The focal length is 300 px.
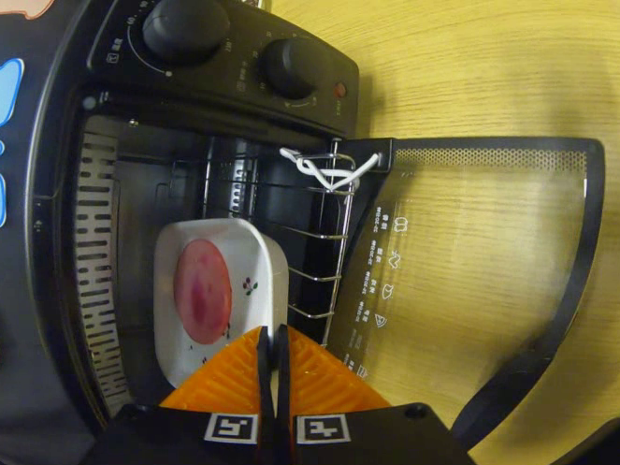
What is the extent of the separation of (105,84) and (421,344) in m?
0.223

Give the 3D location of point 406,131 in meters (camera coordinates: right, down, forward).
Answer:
(0.063, -0.072, 0.174)

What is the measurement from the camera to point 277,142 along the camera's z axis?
15.0cm

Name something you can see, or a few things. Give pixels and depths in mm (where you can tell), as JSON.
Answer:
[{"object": "black toaster oven", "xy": [199, 146]}, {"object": "square black-and-white marker", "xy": [231, 428], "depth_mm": 60}]

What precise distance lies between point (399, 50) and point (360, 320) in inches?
8.72

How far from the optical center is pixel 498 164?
0.443ft

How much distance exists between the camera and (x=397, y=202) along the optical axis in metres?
0.181

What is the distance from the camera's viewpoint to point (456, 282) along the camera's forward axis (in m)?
0.154

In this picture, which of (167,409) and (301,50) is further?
(301,50)

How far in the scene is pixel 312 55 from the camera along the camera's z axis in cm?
13.1

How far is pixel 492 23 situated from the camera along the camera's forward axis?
4.68 inches

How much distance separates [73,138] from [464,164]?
193mm

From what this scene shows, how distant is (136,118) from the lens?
0.101 metres

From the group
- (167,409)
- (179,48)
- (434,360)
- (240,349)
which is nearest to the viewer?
(167,409)

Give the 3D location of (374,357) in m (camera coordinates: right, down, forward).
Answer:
(0.046, 0.099, 0.188)

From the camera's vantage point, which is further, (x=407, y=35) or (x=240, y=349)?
(x=407, y=35)

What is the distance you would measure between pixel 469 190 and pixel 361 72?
131 mm

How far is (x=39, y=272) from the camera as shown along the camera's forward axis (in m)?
0.090
